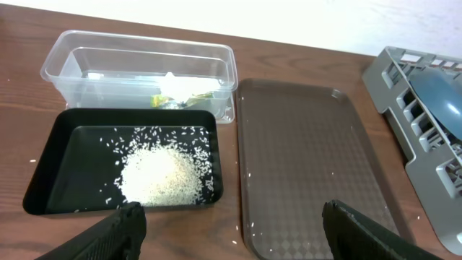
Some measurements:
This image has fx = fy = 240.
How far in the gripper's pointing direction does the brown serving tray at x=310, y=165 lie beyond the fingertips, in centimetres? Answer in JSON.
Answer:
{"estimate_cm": 31.8}
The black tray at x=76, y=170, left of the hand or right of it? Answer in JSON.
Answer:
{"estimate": "left"}
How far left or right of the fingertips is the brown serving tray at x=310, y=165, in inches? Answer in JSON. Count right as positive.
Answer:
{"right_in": 6.1}
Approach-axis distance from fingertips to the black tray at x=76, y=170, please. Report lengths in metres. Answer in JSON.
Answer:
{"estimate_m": 0.243}
